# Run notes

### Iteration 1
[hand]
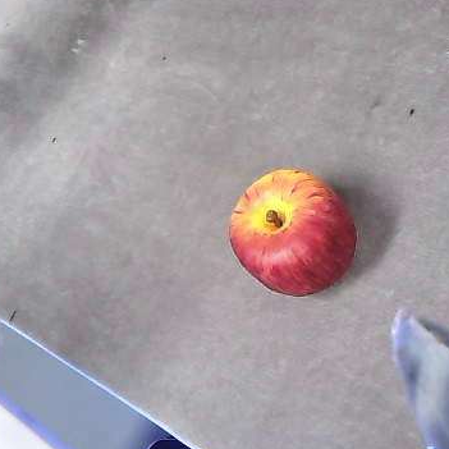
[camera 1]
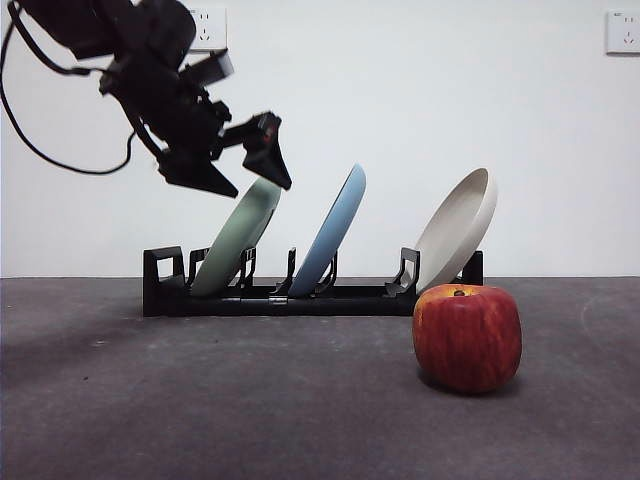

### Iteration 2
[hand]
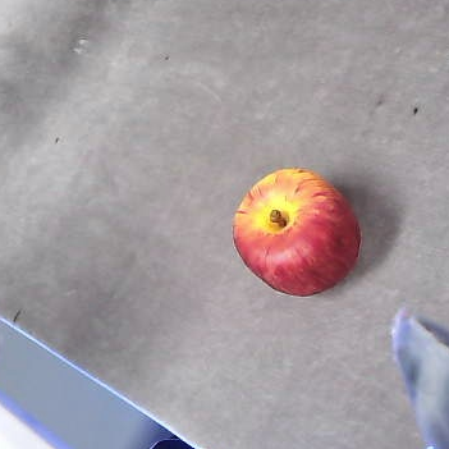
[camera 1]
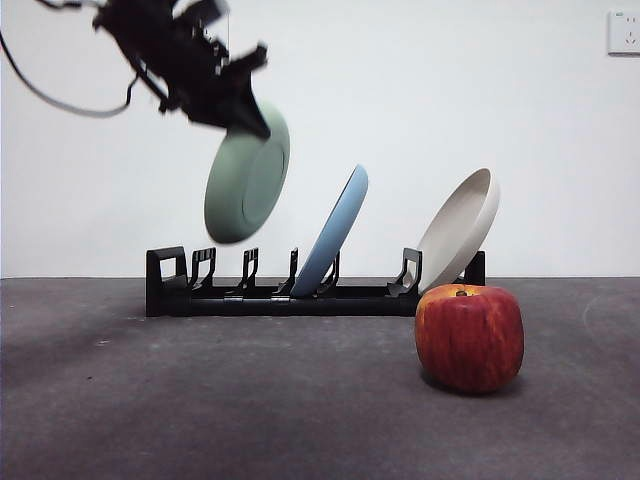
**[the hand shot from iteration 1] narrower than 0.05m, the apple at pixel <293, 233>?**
No.

